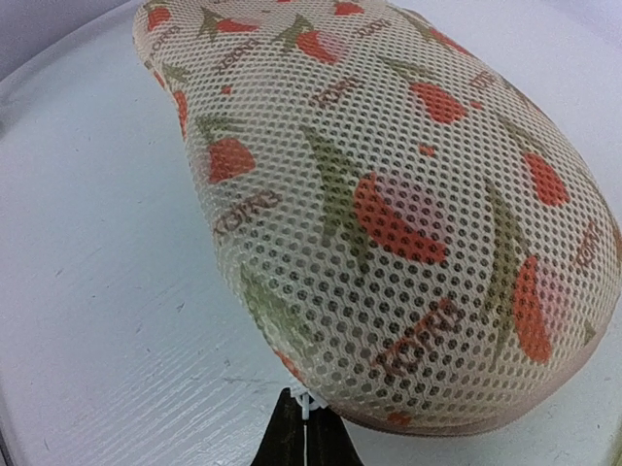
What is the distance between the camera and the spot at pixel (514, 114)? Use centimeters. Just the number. 10.4
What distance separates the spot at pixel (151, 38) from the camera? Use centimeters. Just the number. 14.0
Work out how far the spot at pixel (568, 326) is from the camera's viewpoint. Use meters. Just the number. 0.069
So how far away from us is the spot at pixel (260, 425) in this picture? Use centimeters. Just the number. 11.5
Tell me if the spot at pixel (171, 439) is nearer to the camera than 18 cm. yes
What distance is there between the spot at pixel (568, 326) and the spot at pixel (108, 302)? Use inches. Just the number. 7.2
